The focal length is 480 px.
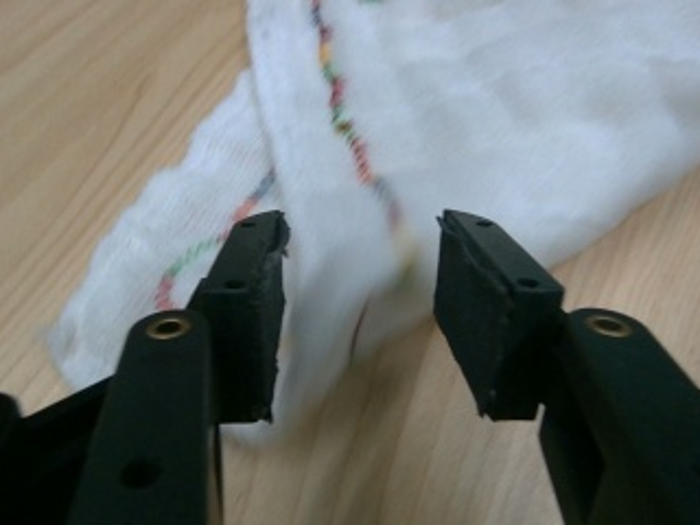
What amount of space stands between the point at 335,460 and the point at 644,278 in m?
0.10

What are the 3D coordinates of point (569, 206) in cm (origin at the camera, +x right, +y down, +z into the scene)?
(5.8, -1.5, 12.7)

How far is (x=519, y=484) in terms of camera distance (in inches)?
4.53

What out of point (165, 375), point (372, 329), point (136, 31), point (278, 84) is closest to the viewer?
point (165, 375)

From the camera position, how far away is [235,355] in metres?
0.08

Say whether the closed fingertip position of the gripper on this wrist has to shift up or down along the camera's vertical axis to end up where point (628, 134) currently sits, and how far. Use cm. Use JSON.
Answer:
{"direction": "up", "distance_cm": 3.8}

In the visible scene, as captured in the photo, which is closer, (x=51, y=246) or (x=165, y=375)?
(x=165, y=375)

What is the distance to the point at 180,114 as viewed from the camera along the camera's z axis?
0.565 feet

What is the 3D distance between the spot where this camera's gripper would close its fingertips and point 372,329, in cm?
1.6

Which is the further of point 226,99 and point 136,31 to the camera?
point 136,31

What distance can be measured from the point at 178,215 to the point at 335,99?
0.06 metres

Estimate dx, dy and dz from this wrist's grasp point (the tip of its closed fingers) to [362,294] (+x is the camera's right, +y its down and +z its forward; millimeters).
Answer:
(-2, 6, 7)

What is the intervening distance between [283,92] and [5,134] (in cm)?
10.6

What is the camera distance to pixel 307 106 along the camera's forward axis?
0.16 m

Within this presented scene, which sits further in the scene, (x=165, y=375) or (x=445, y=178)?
(x=445, y=178)

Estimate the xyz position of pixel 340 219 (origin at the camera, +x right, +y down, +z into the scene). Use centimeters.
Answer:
(-0.3, -1.2, 12.9)

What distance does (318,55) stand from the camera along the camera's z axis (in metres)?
0.17

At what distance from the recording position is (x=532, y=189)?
0.429ft

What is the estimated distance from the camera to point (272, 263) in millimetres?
89

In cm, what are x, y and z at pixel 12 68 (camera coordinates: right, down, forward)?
(-13.7, -7.9, 18.6)

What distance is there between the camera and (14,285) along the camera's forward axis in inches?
5.55

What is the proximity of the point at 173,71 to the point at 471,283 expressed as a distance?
0.15 metres

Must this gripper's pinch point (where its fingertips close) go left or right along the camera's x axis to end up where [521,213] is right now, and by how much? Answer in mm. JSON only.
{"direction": "right", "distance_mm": 40}

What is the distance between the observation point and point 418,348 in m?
0.13

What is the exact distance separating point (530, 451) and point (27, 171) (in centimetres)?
18.1

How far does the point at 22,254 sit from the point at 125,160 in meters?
0.04

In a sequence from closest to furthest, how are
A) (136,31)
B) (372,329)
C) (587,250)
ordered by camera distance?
(372,329) < (587,250) < (136,31)
